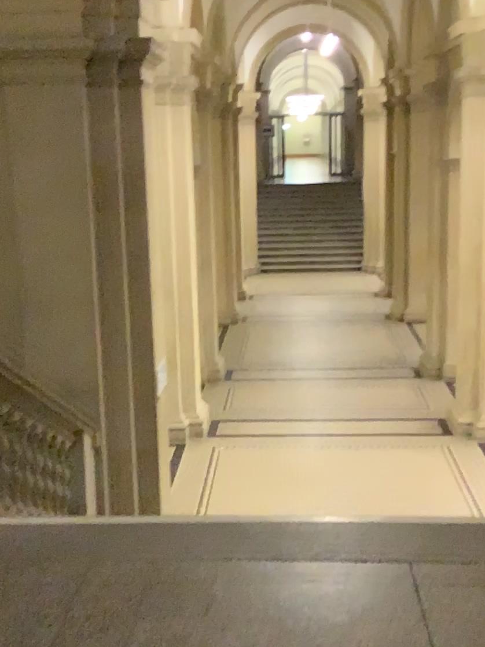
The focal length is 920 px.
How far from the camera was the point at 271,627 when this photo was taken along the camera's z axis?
2486 mm

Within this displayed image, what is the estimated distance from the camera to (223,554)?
2.92 meters

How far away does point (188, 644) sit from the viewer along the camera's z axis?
94.9 inches

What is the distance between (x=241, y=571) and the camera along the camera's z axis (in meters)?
2.82

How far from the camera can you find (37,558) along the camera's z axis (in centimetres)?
290

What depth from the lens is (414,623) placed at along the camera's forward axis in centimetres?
249

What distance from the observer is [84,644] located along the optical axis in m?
2.42

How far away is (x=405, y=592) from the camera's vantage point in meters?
2.67
